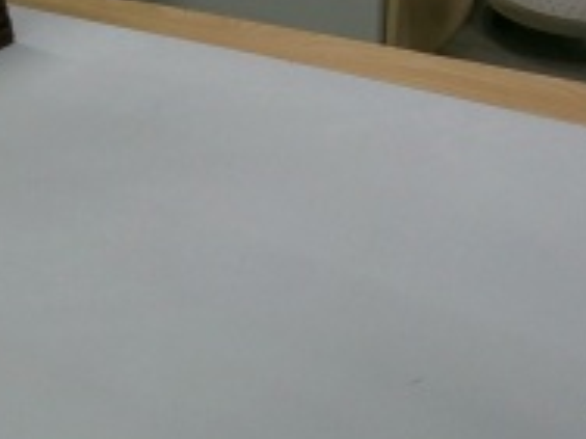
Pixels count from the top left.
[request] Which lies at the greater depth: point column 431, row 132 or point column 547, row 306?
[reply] Point column 431, row 132
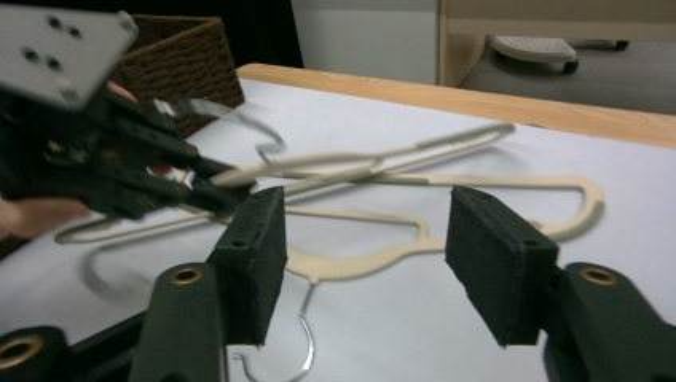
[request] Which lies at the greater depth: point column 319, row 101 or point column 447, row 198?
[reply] Point column 319, row 101
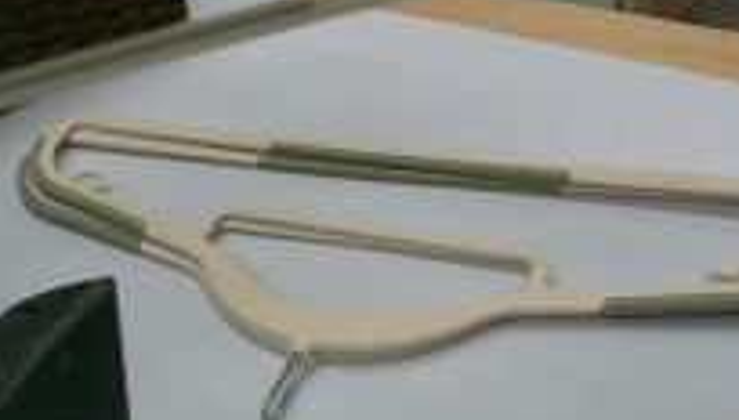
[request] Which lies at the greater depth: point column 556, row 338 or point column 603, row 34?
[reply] Point column 603, row 34
